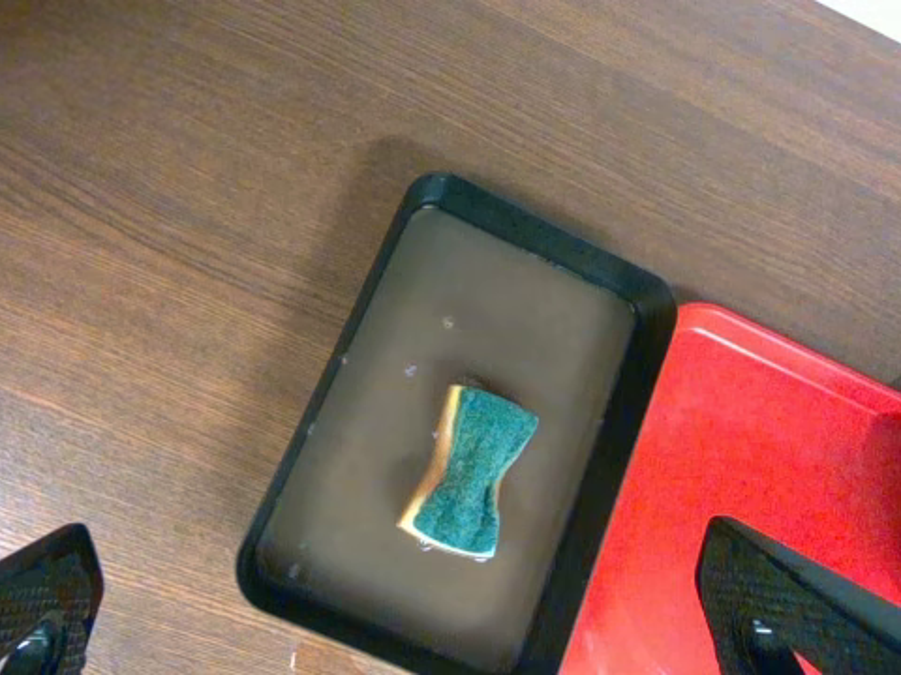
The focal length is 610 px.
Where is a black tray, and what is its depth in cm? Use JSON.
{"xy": [442, 190], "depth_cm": 39.2}
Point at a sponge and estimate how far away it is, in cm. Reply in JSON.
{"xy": [487, 428], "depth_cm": 36.4}
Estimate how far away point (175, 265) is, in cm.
37.3
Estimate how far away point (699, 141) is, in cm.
46.1
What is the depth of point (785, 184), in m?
0.468
